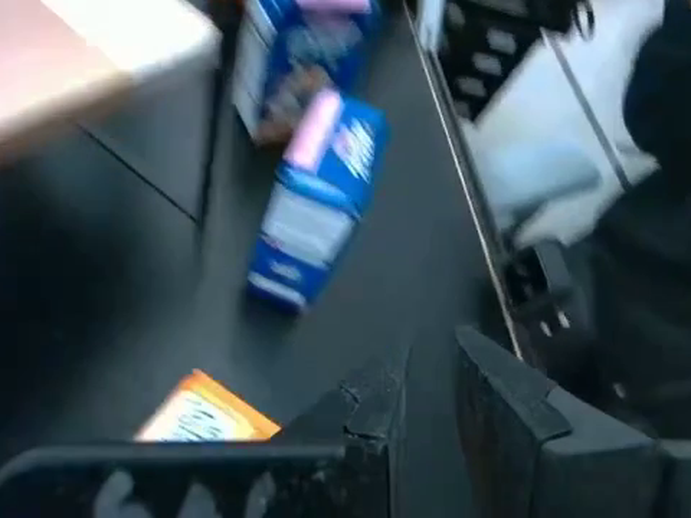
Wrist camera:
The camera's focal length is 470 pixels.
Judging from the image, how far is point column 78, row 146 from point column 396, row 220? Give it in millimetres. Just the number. 229
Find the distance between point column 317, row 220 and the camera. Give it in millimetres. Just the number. 228
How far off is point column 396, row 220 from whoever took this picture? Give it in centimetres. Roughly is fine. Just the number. 38
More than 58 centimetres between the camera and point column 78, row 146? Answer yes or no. No.
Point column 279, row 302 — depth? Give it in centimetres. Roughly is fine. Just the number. 30
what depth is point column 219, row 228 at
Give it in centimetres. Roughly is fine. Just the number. 33
